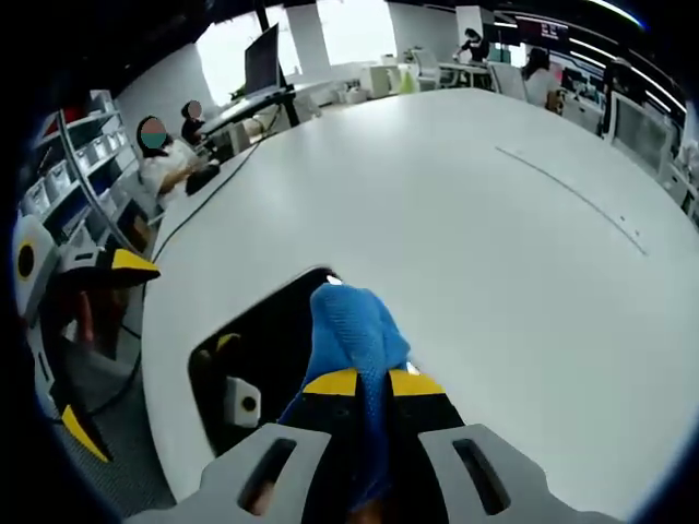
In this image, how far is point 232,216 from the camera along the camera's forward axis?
279 mm

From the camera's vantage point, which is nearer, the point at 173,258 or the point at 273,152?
the point at 173,258

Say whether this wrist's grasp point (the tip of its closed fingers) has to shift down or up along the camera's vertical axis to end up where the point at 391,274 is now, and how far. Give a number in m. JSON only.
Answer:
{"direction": "up", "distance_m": 0.050}

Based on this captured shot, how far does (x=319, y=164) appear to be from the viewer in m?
0.320

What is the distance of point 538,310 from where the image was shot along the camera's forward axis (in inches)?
5.28

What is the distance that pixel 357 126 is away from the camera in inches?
16.30

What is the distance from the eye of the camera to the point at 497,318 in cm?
14.0

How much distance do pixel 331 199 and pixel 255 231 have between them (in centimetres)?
9.7

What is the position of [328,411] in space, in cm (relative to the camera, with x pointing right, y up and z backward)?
(-1.3, -5.2, -7.1)

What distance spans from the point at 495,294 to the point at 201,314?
262mm

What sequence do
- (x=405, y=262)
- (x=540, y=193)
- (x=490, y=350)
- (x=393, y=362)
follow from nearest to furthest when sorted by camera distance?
(x=393, y=362) → (x=490, y=350) → (x=405, y=262) → (x=540, y=193)

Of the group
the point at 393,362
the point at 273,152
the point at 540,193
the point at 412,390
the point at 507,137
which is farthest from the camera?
the point at 273,152

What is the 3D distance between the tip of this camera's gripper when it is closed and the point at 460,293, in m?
0.076

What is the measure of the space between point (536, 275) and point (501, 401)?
0.106 metres

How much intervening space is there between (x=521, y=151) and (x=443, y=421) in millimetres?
403

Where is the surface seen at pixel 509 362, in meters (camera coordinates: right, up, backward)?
(0.095, -0.062, -0.119)

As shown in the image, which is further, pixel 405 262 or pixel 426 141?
pixel 426 141

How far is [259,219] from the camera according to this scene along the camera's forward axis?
258mm

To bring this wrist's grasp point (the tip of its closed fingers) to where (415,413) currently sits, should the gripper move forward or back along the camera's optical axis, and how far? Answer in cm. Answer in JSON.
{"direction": "back", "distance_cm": 5.8}

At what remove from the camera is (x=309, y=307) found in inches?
6.63

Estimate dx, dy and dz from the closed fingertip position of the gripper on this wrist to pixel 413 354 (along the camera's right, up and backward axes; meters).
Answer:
(0.020, 0.000, -0.010)

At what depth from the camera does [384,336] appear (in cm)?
11.3

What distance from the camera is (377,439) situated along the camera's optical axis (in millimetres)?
77

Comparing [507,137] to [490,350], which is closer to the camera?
[490,350]

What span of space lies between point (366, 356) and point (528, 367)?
11.1 cm

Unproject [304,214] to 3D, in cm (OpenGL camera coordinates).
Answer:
(-6.6, 5.9, -24.5)

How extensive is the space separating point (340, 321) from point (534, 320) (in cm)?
13.8
